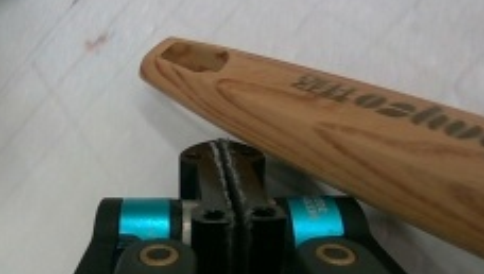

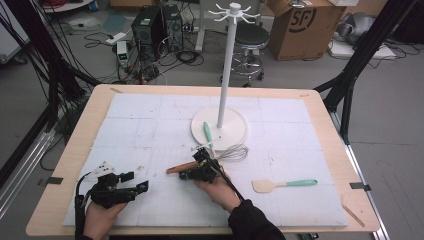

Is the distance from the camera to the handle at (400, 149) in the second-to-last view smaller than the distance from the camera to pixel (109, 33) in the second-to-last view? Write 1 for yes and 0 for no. 1
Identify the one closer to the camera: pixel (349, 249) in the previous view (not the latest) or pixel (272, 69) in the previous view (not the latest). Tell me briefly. Looks like pixel (349, 249) in the previous view (not the latest).
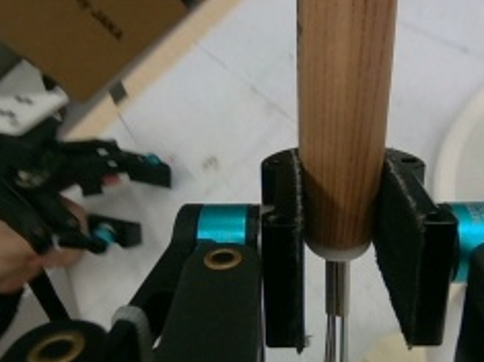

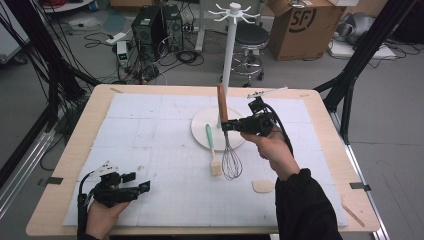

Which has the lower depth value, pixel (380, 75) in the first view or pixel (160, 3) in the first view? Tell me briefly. Pixel (380, 75) in the first view is closest.
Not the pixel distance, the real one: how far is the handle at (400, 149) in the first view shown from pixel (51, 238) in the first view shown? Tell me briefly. About 10.2 cm.
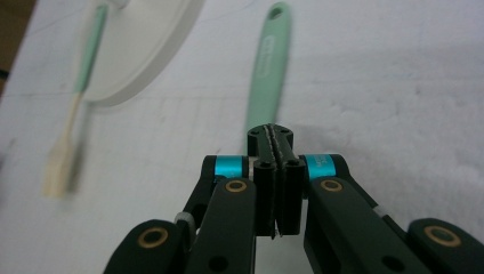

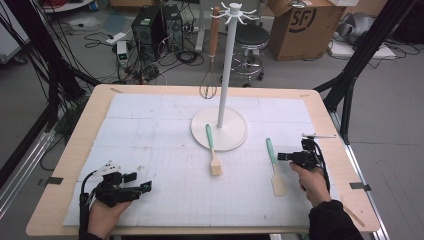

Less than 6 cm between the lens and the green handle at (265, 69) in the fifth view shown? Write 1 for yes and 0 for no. 0
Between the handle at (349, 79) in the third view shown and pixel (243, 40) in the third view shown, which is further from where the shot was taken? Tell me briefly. Pixel (243, 40) in the third view shown is deeper.
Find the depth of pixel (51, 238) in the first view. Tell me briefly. 13.2 cm.
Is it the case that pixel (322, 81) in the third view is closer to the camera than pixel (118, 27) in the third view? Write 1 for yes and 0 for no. 1
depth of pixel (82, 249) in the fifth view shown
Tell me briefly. Roughly 19.6 cm from the viewpoint.
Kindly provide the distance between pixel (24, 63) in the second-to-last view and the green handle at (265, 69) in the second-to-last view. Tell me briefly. Close to 53.2 cm.
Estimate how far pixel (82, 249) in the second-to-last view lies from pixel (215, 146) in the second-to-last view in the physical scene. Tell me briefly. Roughly 14.8 cm in a straight line.
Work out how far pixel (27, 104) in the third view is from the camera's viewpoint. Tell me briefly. It's 35.4 cm away.
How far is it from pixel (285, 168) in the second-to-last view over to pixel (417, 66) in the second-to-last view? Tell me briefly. The distance is about 6.9 cm.
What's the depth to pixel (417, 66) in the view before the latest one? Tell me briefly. 9.4 cm or so.
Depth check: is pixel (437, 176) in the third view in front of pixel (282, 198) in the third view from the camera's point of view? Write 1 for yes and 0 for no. 0
